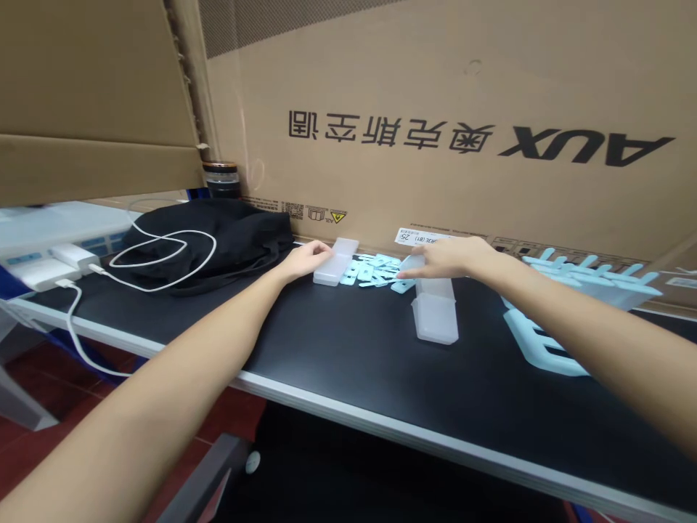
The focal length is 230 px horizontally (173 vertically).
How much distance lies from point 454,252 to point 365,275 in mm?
183

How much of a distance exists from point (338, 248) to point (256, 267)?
0.586 feet

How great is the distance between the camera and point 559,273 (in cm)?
40.3

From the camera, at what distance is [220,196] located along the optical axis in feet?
1.62

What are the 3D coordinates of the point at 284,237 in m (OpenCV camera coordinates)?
(-0.144, -0.069, 0.506)

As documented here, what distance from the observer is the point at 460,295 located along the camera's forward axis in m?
0.40

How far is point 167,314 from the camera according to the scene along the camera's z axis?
0.38 metres

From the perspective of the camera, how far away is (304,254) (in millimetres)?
412

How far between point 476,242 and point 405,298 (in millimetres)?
176

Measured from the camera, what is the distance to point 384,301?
417mm

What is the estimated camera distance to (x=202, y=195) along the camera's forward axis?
0.54m

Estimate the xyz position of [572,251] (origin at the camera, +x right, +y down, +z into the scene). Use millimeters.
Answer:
(419, -25, 468)

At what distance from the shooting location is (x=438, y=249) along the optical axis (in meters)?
0.34

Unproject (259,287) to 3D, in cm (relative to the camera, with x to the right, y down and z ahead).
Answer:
(-12.5, 4.9, 31.3)

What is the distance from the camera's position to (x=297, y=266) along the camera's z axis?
0.38m

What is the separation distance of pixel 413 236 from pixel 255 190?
383 millimetres
